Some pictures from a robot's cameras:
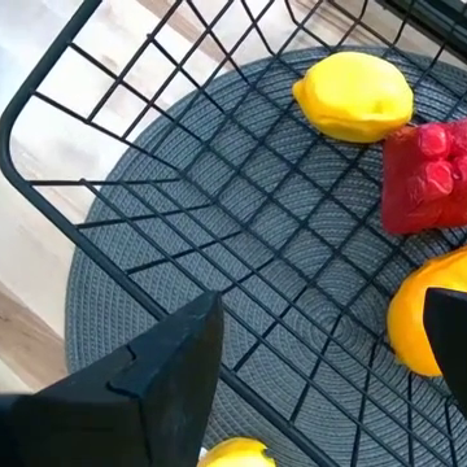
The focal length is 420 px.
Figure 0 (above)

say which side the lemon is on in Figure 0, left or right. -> right
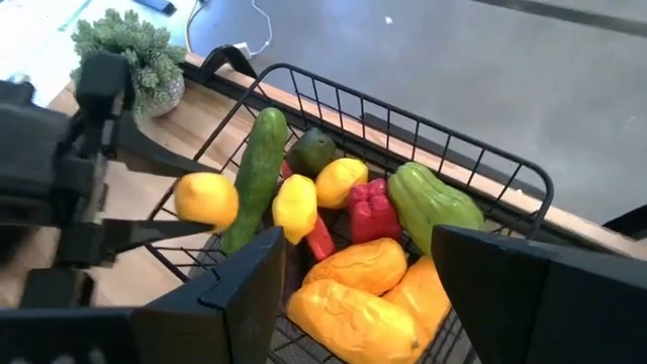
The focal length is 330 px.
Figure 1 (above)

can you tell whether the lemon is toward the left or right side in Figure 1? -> left
